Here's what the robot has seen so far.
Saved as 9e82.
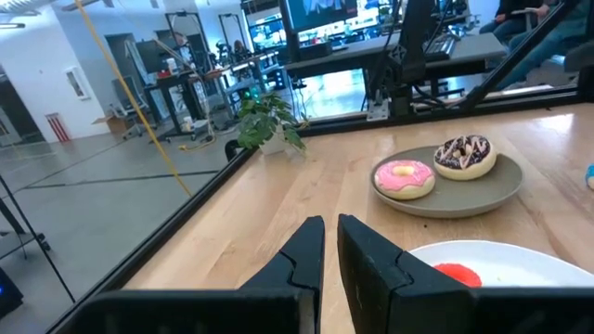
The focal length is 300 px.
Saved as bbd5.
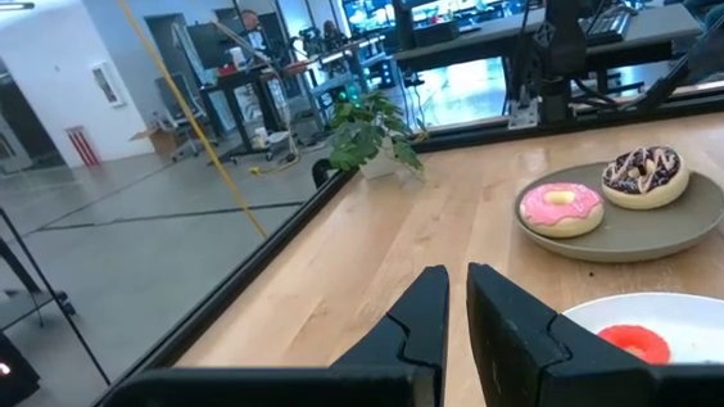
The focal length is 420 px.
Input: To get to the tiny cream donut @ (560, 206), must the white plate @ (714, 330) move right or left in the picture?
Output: Left
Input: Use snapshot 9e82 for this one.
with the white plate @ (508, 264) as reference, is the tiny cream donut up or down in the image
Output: Up
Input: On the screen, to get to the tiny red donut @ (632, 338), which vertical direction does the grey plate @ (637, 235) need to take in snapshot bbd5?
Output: Down
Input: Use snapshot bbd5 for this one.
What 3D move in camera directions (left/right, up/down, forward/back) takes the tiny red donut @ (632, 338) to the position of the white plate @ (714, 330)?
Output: Right 5.8 centimeters, then up 0.4 centimeters, then forward 0.4 centimeters
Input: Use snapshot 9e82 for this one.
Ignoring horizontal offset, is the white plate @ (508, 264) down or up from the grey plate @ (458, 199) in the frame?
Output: Down
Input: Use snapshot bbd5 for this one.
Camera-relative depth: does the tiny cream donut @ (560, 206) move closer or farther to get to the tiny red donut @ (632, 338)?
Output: Closer
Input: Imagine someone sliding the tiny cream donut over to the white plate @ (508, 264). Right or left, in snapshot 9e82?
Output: Right
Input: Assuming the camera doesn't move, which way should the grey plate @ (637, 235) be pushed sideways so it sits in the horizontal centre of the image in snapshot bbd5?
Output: Left
